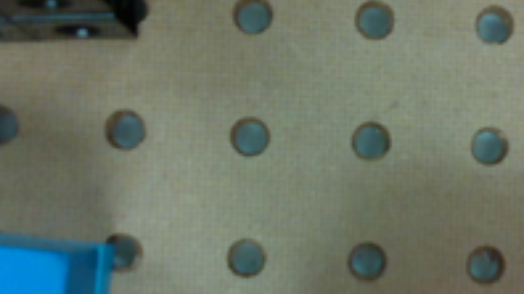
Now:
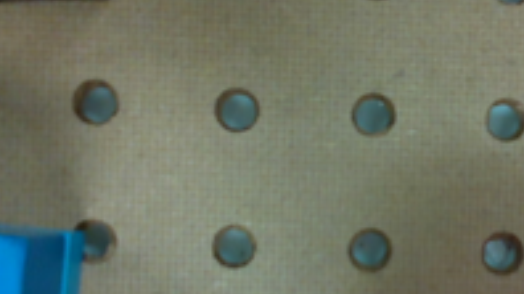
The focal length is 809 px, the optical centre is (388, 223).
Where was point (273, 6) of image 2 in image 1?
[283, 45]
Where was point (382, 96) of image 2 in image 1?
[379, 125]
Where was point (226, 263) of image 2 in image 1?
[239, 273]
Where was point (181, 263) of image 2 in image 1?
[199, 273]
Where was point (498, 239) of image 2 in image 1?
[482, 252]
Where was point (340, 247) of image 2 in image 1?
[340, 259]
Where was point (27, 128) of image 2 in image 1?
[64, 152]
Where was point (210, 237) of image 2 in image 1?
[225, 249]
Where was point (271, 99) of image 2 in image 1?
[280, 127]
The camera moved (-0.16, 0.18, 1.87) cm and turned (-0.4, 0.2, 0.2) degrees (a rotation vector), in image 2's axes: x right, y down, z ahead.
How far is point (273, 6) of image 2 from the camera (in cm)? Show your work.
Match in image 1: (283, 45)
Lens distortion: small
Corrected for the turn = (283, 45) rotated by (0.4, -0.2, -0.2) degrees = (279, 39)
Disparity in y = 39 − 6 = 33 px
Pixels from centre = 39 − 223 = -184 px
Depth = (focal length × move down − pixels from centre × move ahead) ÷ disparity = (809 × 0.18 − (-184) × 1.87) ÷ 33 = (145.62 − (-344.08)) ÷ 33 = 489.7 ÷ 33 = 14.8 cm
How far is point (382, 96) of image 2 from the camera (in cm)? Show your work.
Match in image 1: (379, 125)
Lens distortion: small
Corrected for the turn = (379, 125) rotated by (0.4, -0.2, -0.2) degrees = (376, 119)
Disparity in y = 119 − 96 = 23 px
Pixels from centre = 119 − 223 = -104 px
Depth = (focal length × move down − pixels from centre × move ahead) ÷ disparity = (809 × 0.18 − (-104) × 1.87) ÷ 23 = (145.62 − (-194.48)) ÷ 23 = 340.1 ÷ 23 = 14.8 cm
